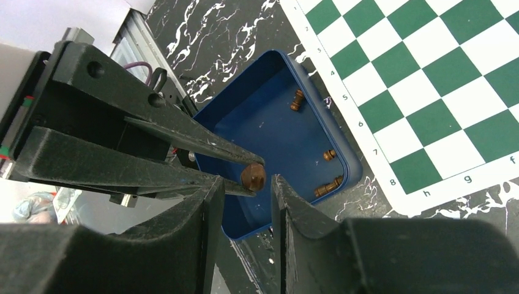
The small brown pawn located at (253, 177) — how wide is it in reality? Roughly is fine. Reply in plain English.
16 millimetres or so.
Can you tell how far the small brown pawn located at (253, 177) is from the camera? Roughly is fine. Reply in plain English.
That's 162 millimetres.
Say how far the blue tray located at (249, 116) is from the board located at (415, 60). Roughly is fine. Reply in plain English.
Best guess: 221 millimetres.
